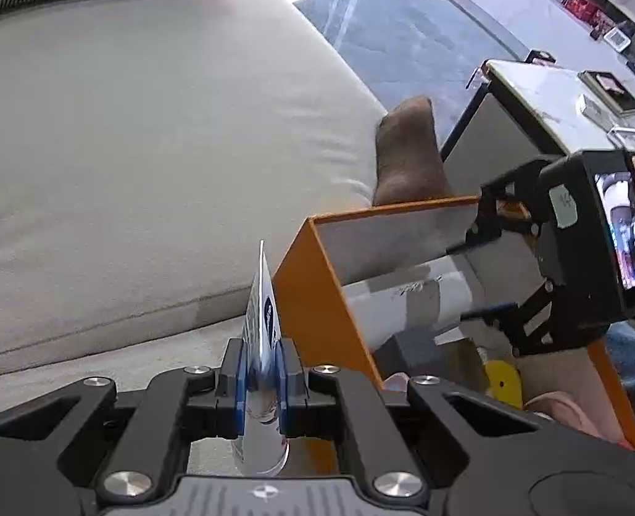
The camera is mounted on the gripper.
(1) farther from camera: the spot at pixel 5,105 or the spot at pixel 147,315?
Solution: The spot at pixel 5,105
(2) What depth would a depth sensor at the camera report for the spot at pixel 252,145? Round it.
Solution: 0.48 metres
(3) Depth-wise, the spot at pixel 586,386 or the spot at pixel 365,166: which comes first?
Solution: The spot at pixel 586,386
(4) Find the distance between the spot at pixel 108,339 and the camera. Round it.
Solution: 0.32 metres
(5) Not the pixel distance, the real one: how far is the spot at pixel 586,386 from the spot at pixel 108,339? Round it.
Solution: 0.38 metres
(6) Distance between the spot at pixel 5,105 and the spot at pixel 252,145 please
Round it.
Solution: 0.29 metres
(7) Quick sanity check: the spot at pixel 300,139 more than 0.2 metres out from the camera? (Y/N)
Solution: Y
